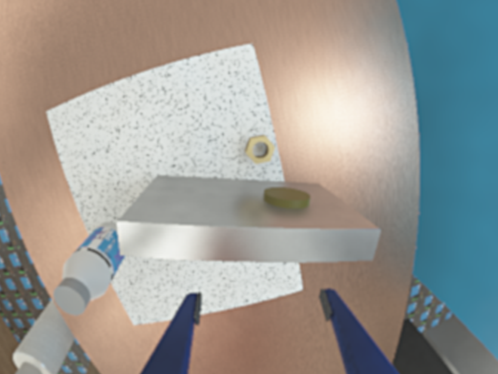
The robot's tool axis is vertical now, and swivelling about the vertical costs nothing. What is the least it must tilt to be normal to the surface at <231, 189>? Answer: roughly 90°
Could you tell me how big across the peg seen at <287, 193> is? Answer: roughly 1.5 inches
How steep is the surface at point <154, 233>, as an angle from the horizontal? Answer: roughly 0°
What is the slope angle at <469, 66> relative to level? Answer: roughly 90°
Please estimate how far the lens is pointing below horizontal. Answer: roughly 73°
